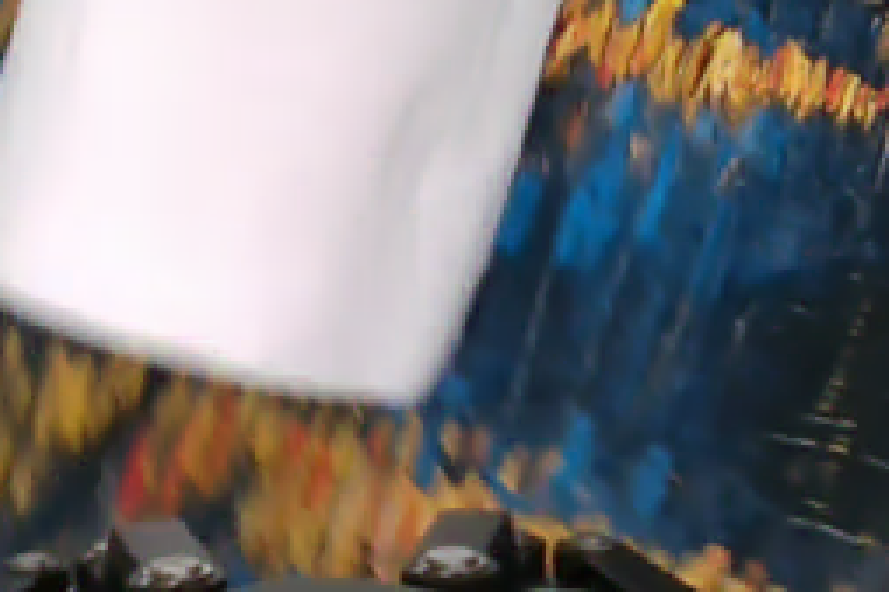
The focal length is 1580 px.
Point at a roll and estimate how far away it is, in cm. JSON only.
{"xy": [264, 96], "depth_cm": 31.7}
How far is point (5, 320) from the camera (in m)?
0.44
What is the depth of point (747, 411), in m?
0.43
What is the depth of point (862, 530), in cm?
42.7
